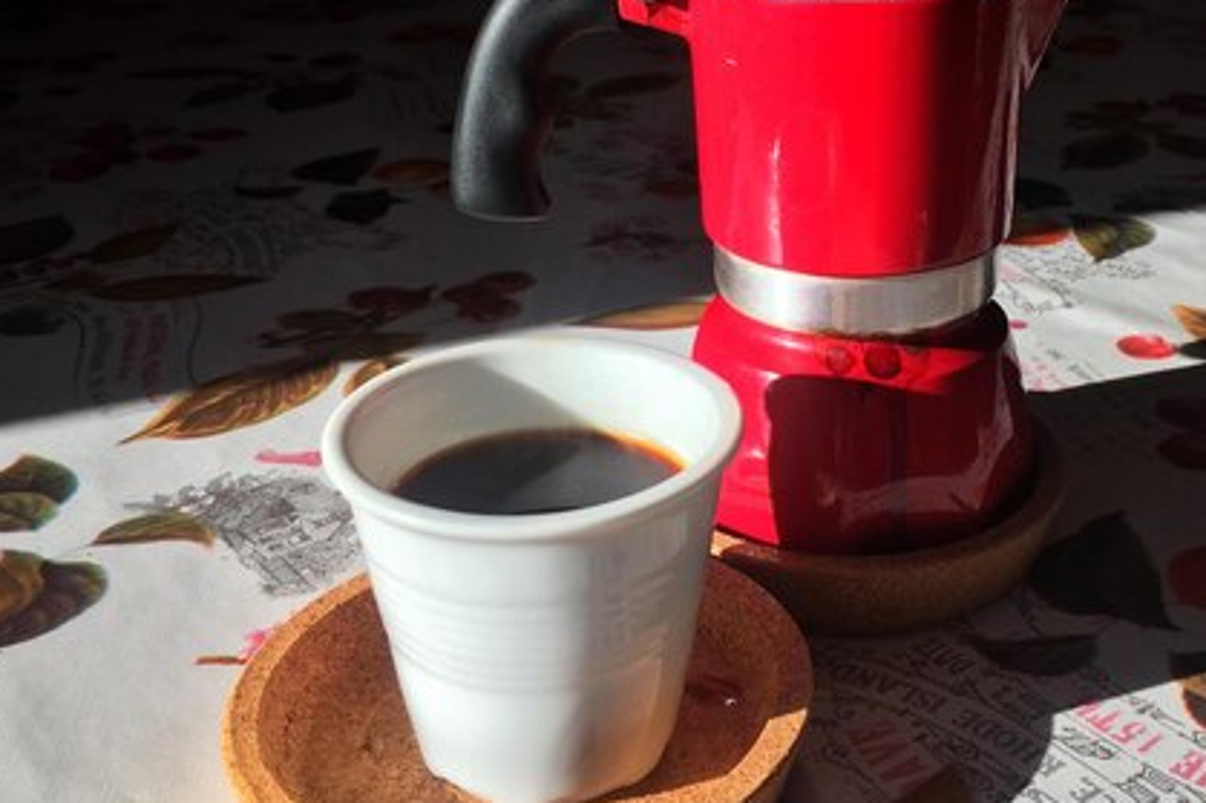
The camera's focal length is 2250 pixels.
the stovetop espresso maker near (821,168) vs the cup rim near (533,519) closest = cup rim
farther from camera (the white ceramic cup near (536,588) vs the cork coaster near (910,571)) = cork coaster
